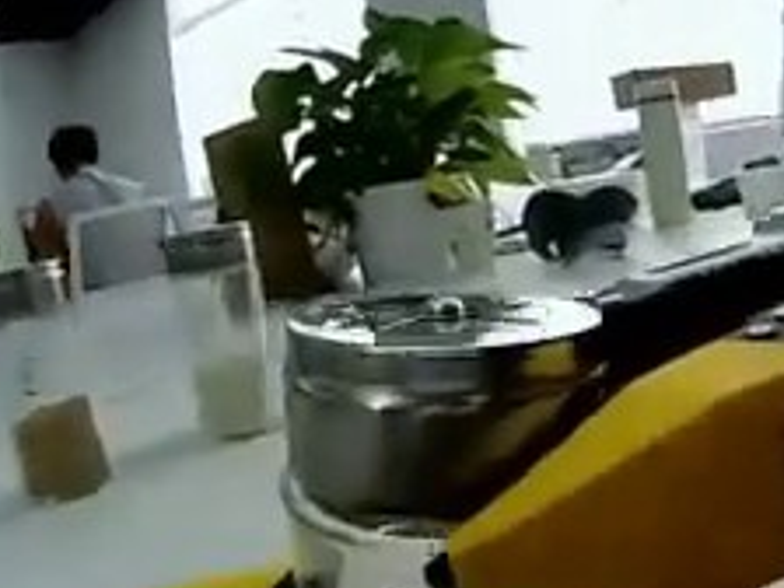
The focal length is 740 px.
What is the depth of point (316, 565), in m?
0.09
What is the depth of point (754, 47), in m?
2.15
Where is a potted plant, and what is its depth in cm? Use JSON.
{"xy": [390, 134], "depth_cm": 92.5}
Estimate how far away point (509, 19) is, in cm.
270.2
